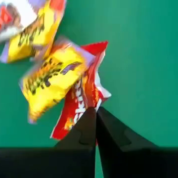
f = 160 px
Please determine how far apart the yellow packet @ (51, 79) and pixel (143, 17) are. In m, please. 0.132
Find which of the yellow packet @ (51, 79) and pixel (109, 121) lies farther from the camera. yellow packet @ (51, 79)
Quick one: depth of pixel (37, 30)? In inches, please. 6.1
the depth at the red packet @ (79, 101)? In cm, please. 12.6
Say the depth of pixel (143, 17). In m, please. 0.188
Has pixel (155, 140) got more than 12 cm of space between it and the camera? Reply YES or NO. YES.
